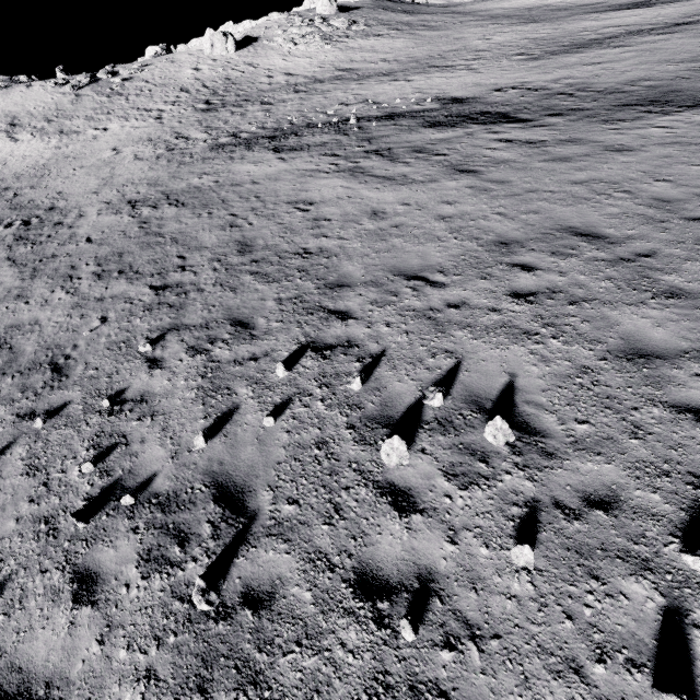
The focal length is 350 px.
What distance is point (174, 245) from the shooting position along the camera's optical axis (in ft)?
38.5

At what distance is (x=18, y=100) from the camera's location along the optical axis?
120 ft

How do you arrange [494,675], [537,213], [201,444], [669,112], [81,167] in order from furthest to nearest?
[81,167] → [669,112] → [537,213] → [201,444] → [494,675]

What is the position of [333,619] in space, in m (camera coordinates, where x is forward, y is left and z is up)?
(3.71, 0.18, -2.86)

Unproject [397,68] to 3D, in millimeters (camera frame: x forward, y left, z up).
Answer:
(31703, -4310, 25511)

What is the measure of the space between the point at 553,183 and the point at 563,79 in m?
14.7

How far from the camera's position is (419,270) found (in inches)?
325

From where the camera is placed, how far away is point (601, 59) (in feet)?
69.6

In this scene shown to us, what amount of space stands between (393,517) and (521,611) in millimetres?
1545

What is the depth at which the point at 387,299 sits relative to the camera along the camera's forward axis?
7660mm

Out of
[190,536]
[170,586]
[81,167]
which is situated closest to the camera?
[170,586]

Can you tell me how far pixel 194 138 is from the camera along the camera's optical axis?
2470cm

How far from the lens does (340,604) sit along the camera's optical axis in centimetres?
380

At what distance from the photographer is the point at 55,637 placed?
4.05 meters

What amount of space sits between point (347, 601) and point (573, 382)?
14.3 feet

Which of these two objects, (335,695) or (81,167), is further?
(81,167)

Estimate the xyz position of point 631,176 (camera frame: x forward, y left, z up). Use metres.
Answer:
(9.83, -7.91, 4.87)

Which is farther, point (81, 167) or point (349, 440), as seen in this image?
point (81, 167)

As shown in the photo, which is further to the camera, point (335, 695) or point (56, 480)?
point (56, 480)

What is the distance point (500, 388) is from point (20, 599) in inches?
278

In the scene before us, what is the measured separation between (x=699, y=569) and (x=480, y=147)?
14.6 meters

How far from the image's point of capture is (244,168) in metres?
17.2

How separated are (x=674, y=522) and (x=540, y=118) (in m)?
17.0
